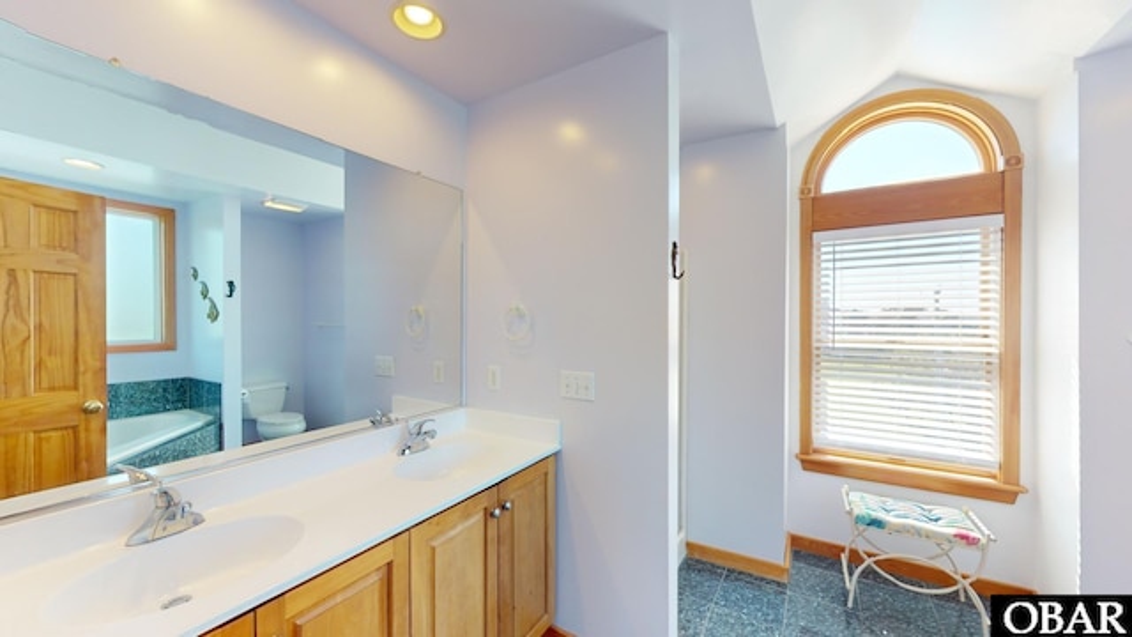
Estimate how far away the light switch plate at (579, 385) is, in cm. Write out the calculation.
Endpoints: (559, 385), (595, 385)
True size ≈ 14.6 cm
Size in pixels = 595 − 559 = 36 px
Focal length ≈ 420 px
Depth = focal length × true size ÷ size in pixels = 420 × 14.6 ÷ 36 = 170.3 cm
